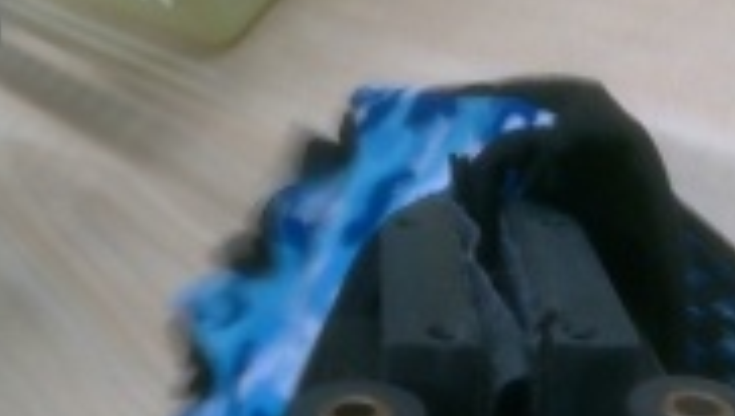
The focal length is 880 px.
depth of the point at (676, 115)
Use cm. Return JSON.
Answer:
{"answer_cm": 17.4}
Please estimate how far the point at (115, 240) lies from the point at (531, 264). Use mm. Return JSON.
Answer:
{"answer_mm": 164}
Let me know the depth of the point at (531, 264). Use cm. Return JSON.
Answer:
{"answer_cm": 9.0}
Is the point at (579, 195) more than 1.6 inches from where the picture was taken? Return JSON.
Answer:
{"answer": true}
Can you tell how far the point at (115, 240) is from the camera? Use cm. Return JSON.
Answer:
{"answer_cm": 23.2}
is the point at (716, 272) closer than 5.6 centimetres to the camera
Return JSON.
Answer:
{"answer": false}
